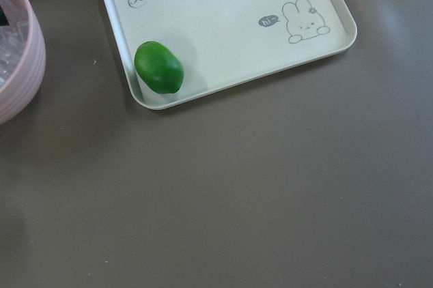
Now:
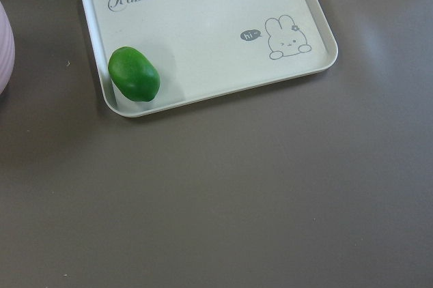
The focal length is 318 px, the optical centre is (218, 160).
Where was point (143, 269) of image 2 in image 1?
[180, 253]
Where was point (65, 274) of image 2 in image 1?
[108, 261]
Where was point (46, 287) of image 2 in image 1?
[91, 273]
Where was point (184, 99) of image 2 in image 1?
[208, 88]
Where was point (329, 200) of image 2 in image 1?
[356, 179]
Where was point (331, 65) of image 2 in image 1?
[351, 45]
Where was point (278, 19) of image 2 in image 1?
[295, 3]
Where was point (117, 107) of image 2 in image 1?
[144, 101]
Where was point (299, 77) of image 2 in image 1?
[319, 59]
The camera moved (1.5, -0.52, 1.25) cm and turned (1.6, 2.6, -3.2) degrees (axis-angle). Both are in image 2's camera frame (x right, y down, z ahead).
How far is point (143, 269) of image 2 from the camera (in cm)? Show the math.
Match in image 1: (180, 253)
Lens distortion: small
With the camera's turn undone = (180, 253) rotated by (-1.6, -2.6, 3.2) degrees = (159, 261)
Disparity in x = 159 - 143 = 16 px
Pixels from centre = 159 - 218 = -59 px
Depth = (focal length · move right - pixels from centre · move ahead) / disparity = (318 · 1.5 - (-59) · 1.25) / 16 = (477 - (-73.75)) / 16 = 550.75 / 16 = 34.4 cm
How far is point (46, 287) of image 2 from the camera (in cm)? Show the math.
Match in image 1: (91, 273)
Lens distortion: small
With the camera's turn undone = (91, 273) rotated by (-1.6, -2.6, 3.2) degrees = (66, 278)
Disparity in x = 66 - 46 = 20 px
Pixels from centre = 66 - 218 = -152 px
Depth = (focal length · move right - pixels from centre · move ahead) / disparity = (318 · 1.5 - (-152) · 1.25) / 20 = (477 - (-190)) / 20 = 667 / 20 = 33.4 cm
